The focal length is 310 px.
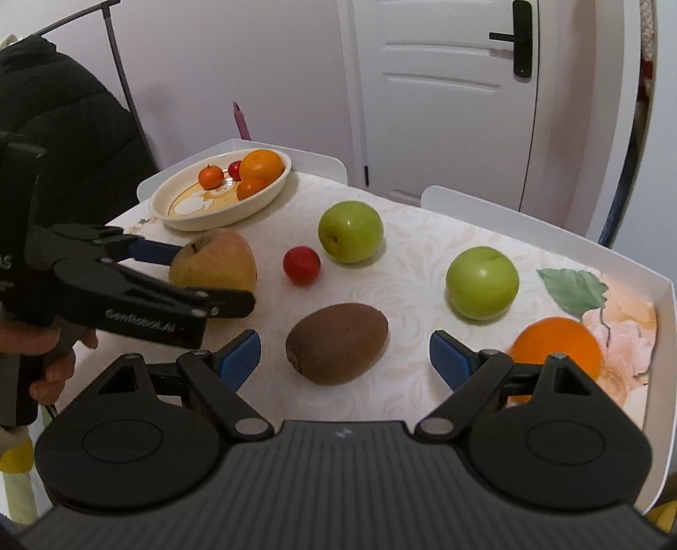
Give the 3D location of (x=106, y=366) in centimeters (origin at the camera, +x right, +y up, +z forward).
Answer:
(-20.6, -9.1, 20.8)

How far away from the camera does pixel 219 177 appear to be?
0.42 meters

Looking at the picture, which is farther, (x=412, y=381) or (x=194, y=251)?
(x=194, y=251)

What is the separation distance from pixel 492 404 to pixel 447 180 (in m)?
1.29

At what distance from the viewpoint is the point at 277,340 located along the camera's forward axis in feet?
0.73

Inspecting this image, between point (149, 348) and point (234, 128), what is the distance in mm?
937

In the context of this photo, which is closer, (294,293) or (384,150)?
(294,293)

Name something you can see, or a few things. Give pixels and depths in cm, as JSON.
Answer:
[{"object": "kiwi", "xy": [337, 343], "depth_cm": 17.5}]

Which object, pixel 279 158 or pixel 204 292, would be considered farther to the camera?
pixel 279 158

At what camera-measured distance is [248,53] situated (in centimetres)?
86.7

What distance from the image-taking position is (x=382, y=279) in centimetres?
26.0

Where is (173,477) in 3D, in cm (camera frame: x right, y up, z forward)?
(-2.8, -3.6, 3.8)

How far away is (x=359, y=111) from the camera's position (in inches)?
51.95

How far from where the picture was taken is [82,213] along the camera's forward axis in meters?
0.54

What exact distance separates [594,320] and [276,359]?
9.89 inches

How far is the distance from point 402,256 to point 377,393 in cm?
13.4

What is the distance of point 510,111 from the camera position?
0.88m

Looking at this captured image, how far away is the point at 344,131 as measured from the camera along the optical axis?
4.516ft
